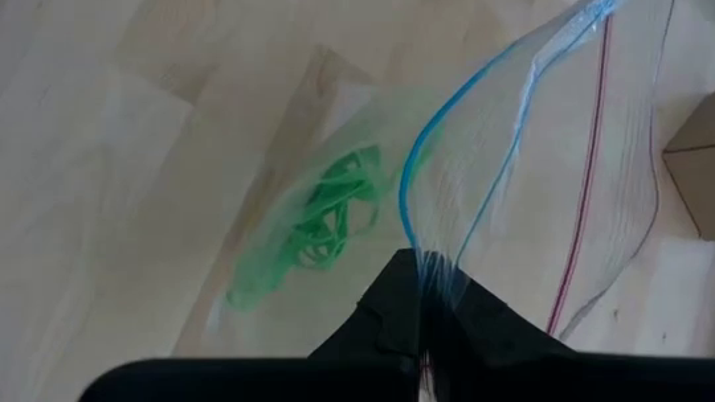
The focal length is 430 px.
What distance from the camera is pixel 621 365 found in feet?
0.113

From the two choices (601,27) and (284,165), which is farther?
(601,27)

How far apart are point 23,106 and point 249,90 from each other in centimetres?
10.0

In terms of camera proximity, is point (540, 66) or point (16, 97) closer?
point (16, 97)

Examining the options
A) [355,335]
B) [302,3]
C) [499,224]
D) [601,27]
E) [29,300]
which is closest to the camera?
[355,335]

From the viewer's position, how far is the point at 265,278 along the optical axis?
0.234 meters

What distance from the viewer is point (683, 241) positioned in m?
0.386

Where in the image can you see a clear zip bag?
(530, 183)

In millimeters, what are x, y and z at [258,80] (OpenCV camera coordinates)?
(-53, -66, 236)

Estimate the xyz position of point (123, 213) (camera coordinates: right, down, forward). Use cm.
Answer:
(-11.1, 0.6, 20.9)

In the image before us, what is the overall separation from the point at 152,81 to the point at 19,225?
0.286 feet

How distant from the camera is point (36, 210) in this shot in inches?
7.69

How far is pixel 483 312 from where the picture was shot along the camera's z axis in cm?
7.0

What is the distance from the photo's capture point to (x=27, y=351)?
0.632 ft

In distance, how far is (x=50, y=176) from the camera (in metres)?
0.198

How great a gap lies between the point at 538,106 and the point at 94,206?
291mm

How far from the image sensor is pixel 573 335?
0.327 m

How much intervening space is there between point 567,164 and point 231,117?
25.0 centimetres
